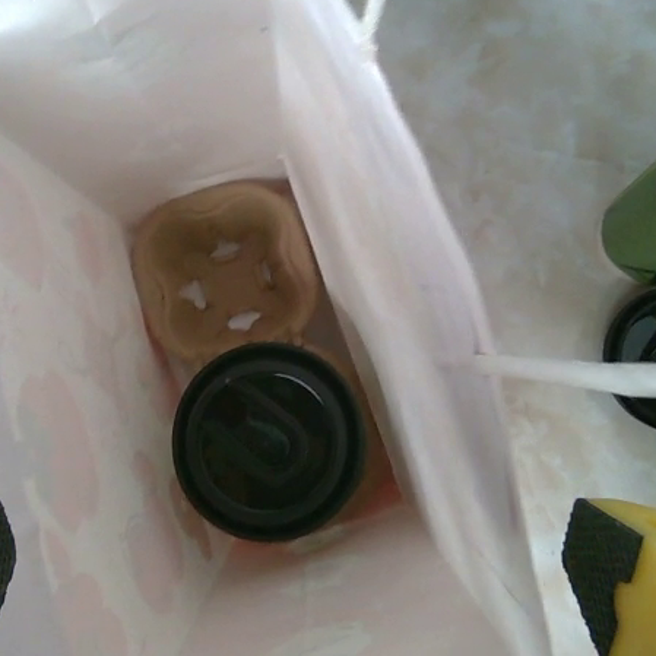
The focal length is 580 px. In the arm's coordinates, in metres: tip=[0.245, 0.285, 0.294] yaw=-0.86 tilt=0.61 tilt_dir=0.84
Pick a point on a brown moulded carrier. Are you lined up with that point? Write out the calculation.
Brown moulded carrier: at (221, 276)
Where the gripper would land if lowered vertically: (320, 448)
Offset right in the picture ≈ -0.064 m
Offset up in the picture ≈ 0.097 m
Picture right, in the arm's axes = (cos(yaw), sin(yaw)) = (cos(-0.86), sin(-0.86)) = (0.652, -0.758)
Picture up, in the arm's axes = (-sin(yaw), cos(yaw)) = (0.758, 0.652)
Move = offset right × picture right + offset up × picture up = -0.064 × (0.652, -0.758) + 0.097 × (0.758, 0.652) = (0.032, 0.112) m
New position = tip + move = (0.245, 0.285) + (0.032, 0.112) = (0.277, 0.397) m
Length of the move = √(0.032² + 0.112²) = 0.116 m
Lined up (within 0.02 m)? 0.116 ≥ 0.02, so no
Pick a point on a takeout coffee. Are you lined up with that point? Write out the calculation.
Takeout coffee: at (268, 440)
Where the gripper would land if lowered vertically: (320, 448)
Offset right in the picture ≈ -0.024 m
Offset up in the picture ≈ 0.003 m
Picture right, in the arm's axes = (cos(yaw), sin(yaw)) = (cos(-0.86), sin(-0.86)) = (0.652, -0.758)
Picture up, in the arm's axes = (-sin(yaw), cos(yaw)) = (0.758, 0.652)
Move = offset right × picture right + offset up × picture up = -0.024 × (0.652, -0.758) + 0.003 × (0.758, 0.652) = (-0.013, 0.020) m
New position = tip + move = (0.245, 0.285) + (-0.013, 0.020) = (0.232, 0.305) m
Length of the move = √((-0.013)² + 0.020²) = 0.024 m
Lined up (within 0.02 m)? 0.024 ≥ 0.02, so no
